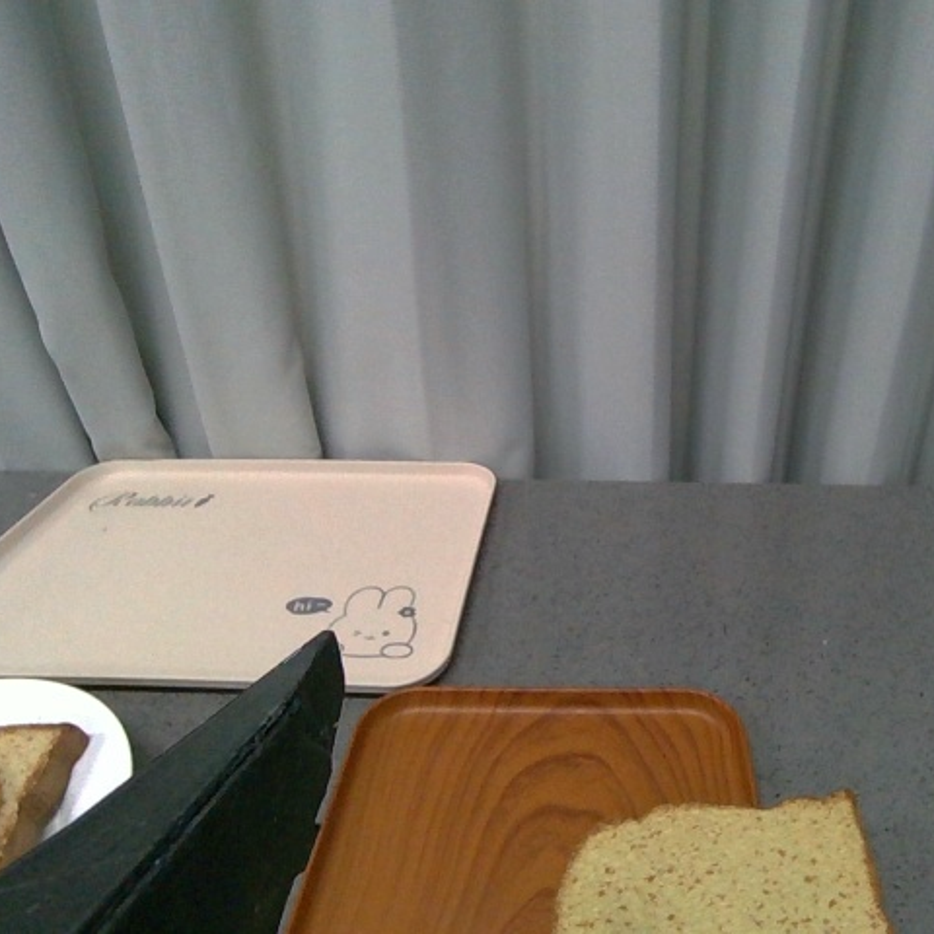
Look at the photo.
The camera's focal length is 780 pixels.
| fingertip line-up move for the orange wood-grain tray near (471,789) (inches) | left 3 / down 11 |
| depth of the orange wood-grain tray (inches) | 16 |
